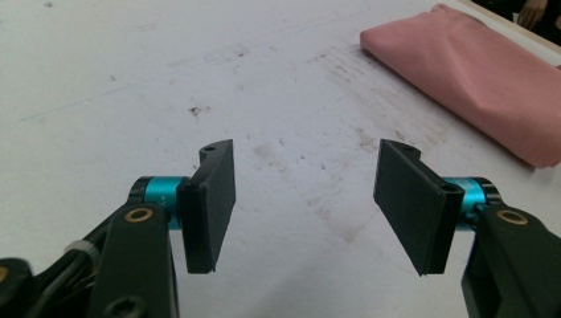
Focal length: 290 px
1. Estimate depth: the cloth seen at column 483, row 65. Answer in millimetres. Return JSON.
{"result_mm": 256}
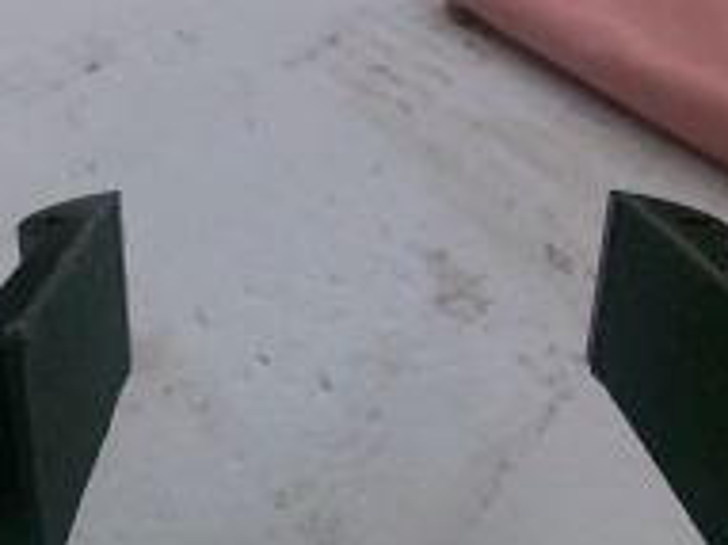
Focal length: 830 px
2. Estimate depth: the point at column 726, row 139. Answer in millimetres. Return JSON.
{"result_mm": 245}
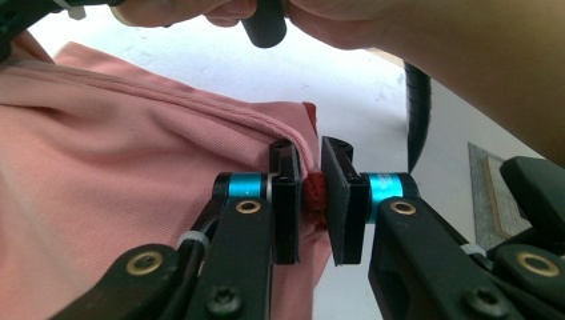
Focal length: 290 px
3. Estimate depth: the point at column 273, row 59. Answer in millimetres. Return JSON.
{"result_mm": 260}
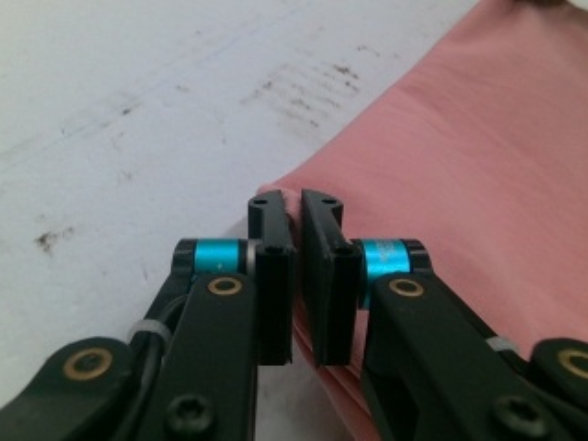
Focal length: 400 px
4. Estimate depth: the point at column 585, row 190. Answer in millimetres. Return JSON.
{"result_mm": 206}
